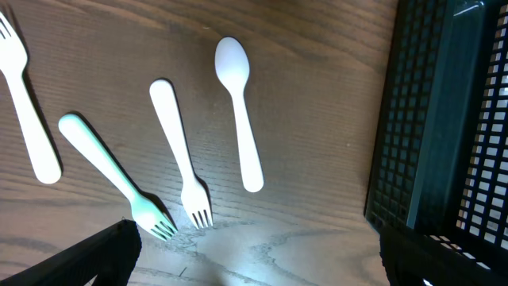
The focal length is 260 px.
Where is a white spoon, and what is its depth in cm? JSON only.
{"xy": [232, 62], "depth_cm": 25.7}
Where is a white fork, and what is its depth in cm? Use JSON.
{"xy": [194, 198], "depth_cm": 27.1}
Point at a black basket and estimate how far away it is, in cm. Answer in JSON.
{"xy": [438, 183], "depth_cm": 30.0}
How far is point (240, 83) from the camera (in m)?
0.26
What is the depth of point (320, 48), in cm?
27.1
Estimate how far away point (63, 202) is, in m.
0.26
